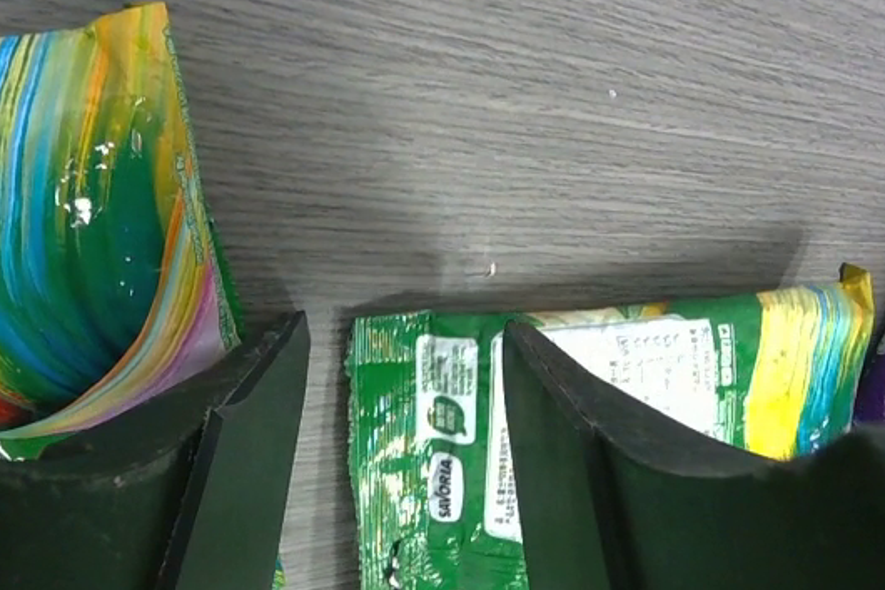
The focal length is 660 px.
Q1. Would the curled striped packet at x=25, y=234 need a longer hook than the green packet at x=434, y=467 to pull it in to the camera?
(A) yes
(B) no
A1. (B)

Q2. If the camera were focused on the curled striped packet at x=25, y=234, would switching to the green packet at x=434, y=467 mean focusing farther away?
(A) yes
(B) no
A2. (A)

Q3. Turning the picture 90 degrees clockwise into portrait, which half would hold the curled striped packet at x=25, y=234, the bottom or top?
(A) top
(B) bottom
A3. (A)

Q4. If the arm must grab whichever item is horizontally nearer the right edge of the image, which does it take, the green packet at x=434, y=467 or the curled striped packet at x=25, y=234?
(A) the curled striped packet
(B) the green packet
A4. (B)

